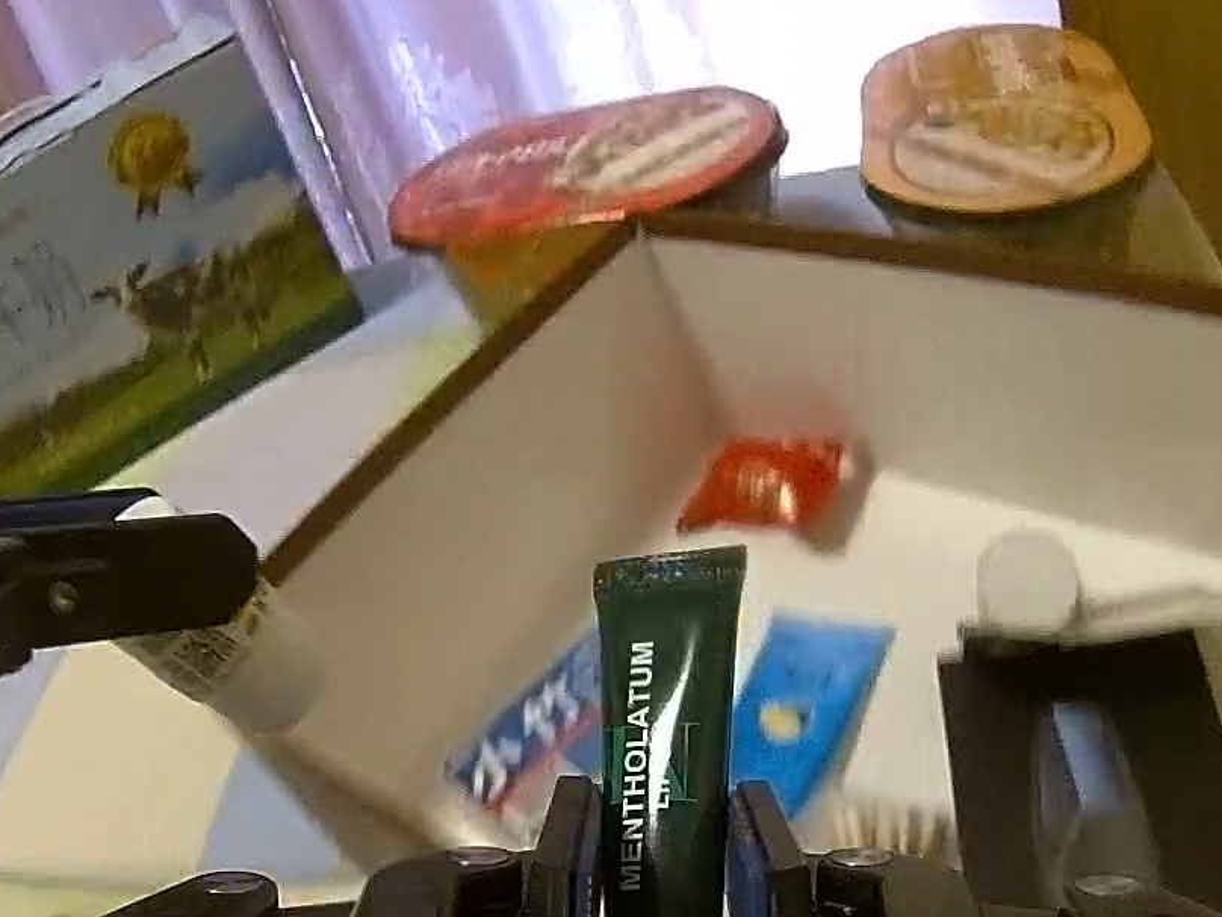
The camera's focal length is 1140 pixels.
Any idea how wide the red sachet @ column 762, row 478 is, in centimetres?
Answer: 3.8 cm.
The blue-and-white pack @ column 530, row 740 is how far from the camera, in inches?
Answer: 14.5 in.
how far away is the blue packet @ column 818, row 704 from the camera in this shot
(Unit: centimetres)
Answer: 37.5 cm.
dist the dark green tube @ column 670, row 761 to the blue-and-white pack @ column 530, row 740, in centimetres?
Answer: 24.1 cm.
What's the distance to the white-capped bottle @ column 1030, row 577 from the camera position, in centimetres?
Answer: 34.3 cm.
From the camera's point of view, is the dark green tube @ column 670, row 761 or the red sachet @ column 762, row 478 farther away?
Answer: The red sachet.
